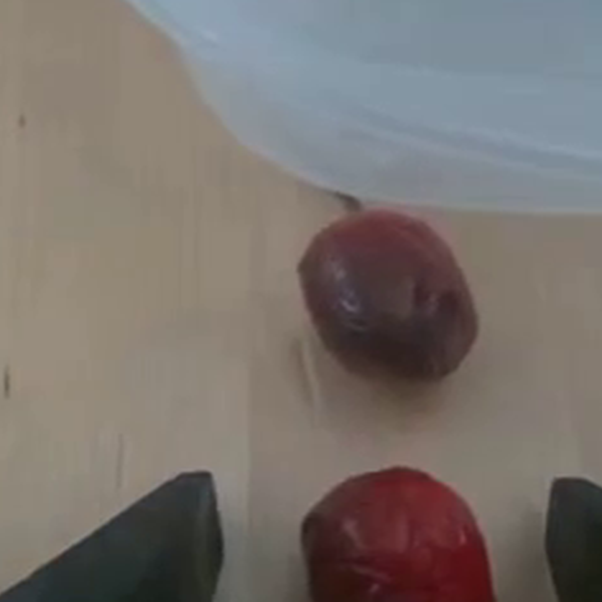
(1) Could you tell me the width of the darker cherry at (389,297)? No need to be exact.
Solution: roughly 0.02 m
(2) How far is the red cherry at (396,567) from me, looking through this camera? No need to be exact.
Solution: roughly 0.10 m
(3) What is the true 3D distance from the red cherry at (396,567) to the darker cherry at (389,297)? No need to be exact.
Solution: roughly 0.03 m
